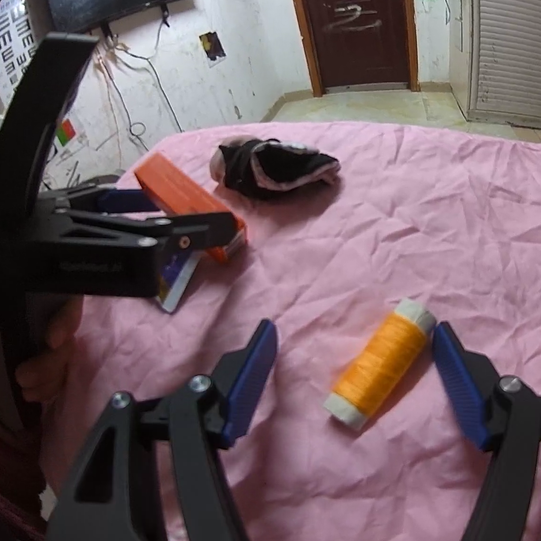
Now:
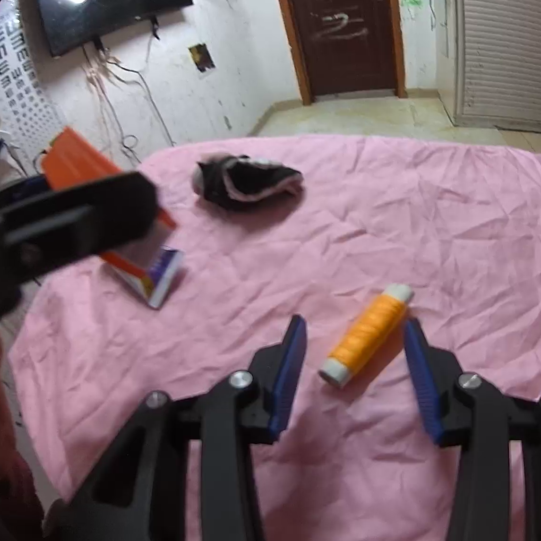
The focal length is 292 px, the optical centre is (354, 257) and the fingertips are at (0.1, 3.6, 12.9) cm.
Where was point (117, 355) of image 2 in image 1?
[125, 366]
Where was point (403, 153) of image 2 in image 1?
[446, 145]
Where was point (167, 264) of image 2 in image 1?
[183, 262]
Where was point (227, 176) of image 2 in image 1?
[255, 160]
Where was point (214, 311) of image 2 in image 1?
[242, 319]
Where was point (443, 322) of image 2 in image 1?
[510, 333]
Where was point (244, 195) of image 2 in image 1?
[275, 183]
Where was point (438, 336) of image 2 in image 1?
[505, 349]
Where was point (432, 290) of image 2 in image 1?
[495, 298]
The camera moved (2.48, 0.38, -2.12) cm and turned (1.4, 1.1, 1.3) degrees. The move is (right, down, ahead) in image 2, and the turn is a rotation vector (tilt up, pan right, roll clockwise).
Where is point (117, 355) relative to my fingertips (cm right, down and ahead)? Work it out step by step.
Same point in image 1: (125, 366)
Lens distortion: large, but it mostly cancels out here
With the camera's turn undone = (125, 366) rotated by (-1.4, -1.1, -1.3) degrees = (116, 381)
Parallax in y = 381 - 355 = 26 px
Pixels from centre = 381 - 257 = 124 px
Depth = (focal length * move down - pixels from centre * move ahead) / parallax = (292 * 0.38 - 124 * (-2.12)) / 26 = (110.96 - (-262.88)) / 26 = 373.84 / 26 = 14.4 cm
Right of the camera ~ -16.5 cm
Down from the camera ~ 6.9 cm
Offset = (right, down, depth) - fingertips = (-16.5, 6.9, 14.4) - (0.1, 3.6, 12.9) = (-16.6, 3.3, 1.5) cm
Between the fingers? no
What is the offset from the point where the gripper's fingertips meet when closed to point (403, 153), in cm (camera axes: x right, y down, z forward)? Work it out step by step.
Same point in image 1: (446, 145)
Lens distortion: too large to triangulate
Estimated depth ~ 23.2 cm
Right of the camera ~ 4.1 cm
Down from the camera ~ -8.7 cm
Offset = (right, down, depth) - fingertips = (4.1, -8.7, 23.2) - (0.1, 3.6, 12.9) = (4.0, -12.3, 10.3) cm
Between the fingers? no
